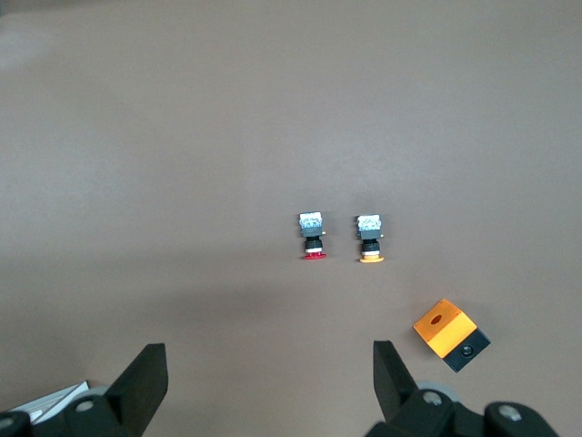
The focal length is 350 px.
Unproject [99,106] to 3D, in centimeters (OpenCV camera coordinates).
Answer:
(-33.0, -19.2, 59.5)

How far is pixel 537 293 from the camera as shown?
58.0 centimetres

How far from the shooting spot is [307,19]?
1.865ft

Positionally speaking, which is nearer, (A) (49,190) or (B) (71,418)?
(B) (71,418)

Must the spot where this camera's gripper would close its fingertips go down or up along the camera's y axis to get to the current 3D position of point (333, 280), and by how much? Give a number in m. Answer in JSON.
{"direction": "down", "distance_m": 0.043}

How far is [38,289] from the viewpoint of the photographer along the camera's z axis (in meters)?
0.620

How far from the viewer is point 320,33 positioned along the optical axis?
0.569 m

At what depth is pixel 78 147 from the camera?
0.602 metres

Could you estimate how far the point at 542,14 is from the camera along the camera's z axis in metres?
0.551

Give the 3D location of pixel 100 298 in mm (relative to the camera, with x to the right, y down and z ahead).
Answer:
(-340, 138, 616)

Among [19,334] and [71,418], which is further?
[19,334]

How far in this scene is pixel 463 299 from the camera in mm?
587

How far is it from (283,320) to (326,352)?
0.302ft

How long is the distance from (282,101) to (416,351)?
47.9 centimetres

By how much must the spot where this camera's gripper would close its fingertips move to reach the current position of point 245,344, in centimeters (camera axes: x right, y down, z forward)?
(-7.1, 15.7, 44.6)

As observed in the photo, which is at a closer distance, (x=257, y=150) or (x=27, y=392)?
(x=257, y=150)

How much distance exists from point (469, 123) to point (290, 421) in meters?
0.592

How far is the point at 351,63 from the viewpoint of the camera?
1.870 ft

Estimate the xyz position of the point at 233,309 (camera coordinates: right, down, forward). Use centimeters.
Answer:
(-10.4, 15.5, 60.7)

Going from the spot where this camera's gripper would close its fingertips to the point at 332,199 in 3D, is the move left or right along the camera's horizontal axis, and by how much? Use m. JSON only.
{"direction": "right", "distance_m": 0.076}

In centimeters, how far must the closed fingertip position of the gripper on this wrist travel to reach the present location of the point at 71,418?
8.3

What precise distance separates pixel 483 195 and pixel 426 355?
0.285 m

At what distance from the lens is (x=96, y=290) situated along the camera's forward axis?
61.6 cm

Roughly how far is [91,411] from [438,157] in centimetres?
58.1

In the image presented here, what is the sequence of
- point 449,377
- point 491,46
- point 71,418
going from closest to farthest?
point 71,418
point 491,46
point 449,377

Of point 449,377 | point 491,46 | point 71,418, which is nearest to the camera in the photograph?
point 71,418

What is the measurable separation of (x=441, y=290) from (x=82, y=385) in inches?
25.20
